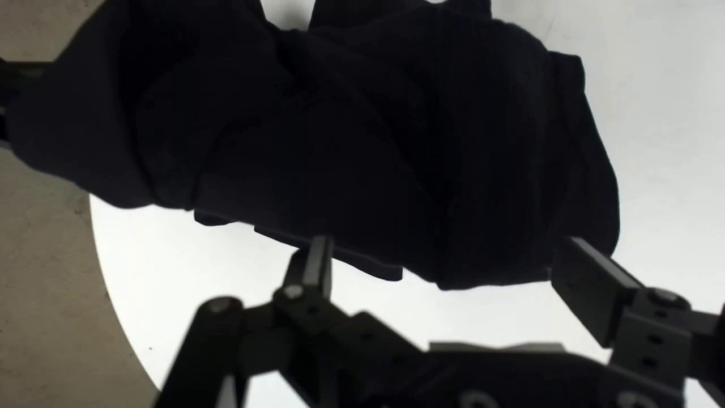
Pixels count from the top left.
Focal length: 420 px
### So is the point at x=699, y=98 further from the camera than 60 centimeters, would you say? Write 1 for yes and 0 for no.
0

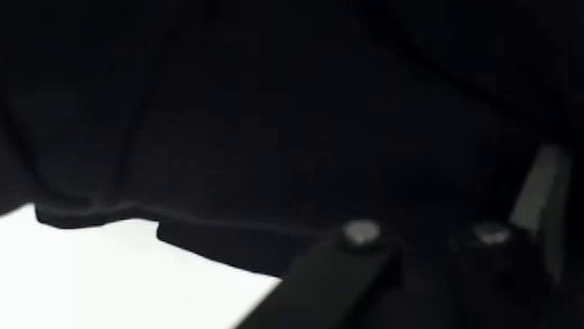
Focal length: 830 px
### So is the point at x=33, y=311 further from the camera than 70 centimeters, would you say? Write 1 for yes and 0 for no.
0

